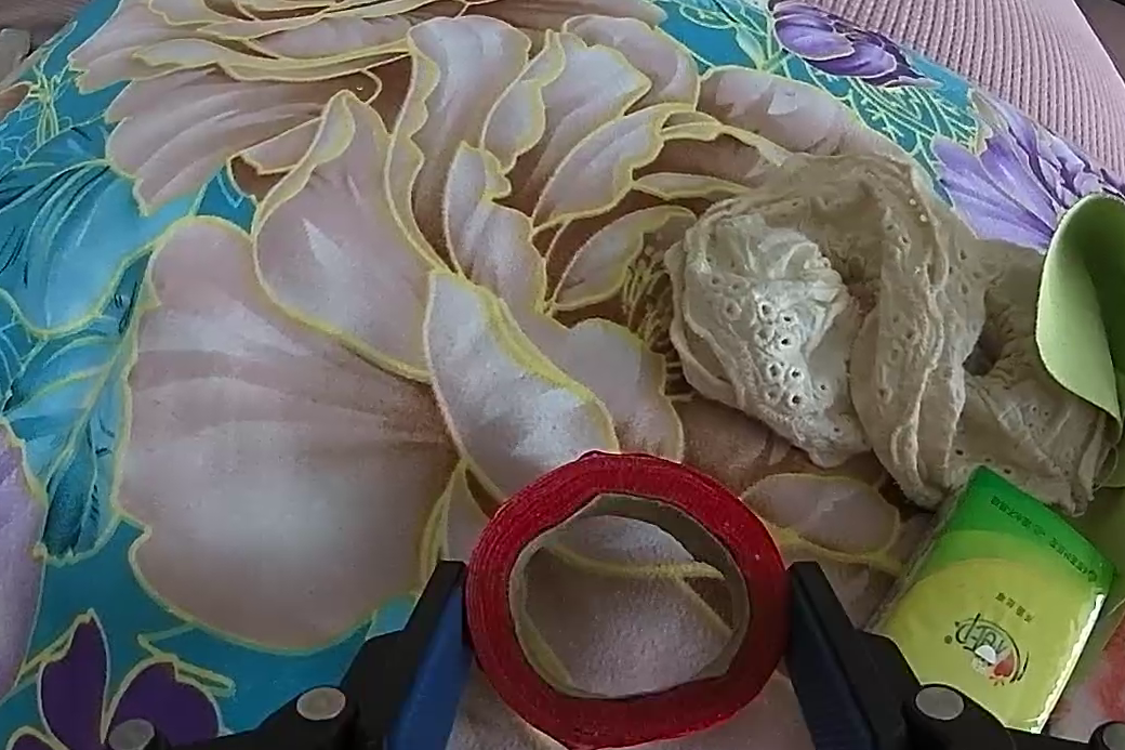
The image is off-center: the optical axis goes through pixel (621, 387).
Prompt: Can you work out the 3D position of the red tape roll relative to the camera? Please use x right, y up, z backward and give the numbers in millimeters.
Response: [1, -14, -117]

